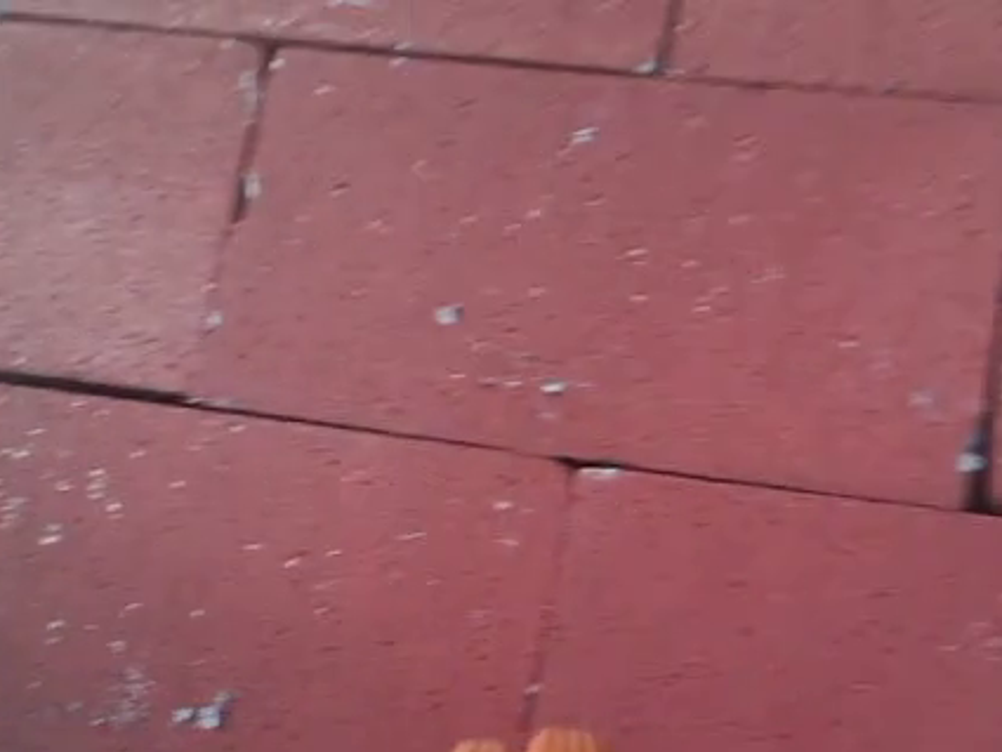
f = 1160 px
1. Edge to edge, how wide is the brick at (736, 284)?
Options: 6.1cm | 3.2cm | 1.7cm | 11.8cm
11.8cm
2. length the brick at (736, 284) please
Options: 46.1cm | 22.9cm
22.9cm
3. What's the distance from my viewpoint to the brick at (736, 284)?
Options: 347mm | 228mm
347mm
